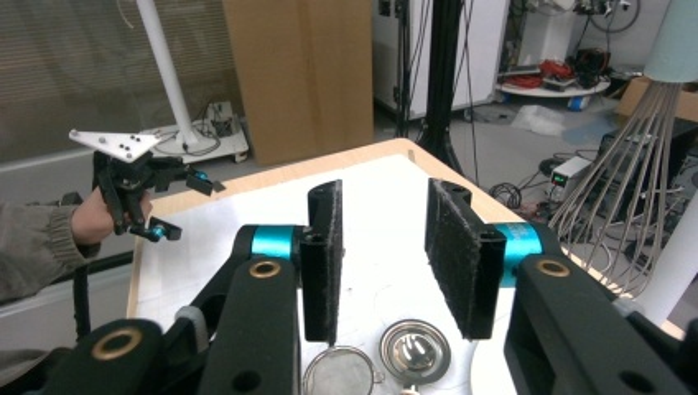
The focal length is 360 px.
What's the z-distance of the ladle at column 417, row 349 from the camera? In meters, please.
~0.37 meters.
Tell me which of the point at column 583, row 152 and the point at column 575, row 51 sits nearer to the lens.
The point at column 583, row 152.
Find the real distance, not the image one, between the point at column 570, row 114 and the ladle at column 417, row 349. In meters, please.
~2.74 meters.
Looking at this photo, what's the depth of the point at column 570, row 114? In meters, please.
~2.53 meters.
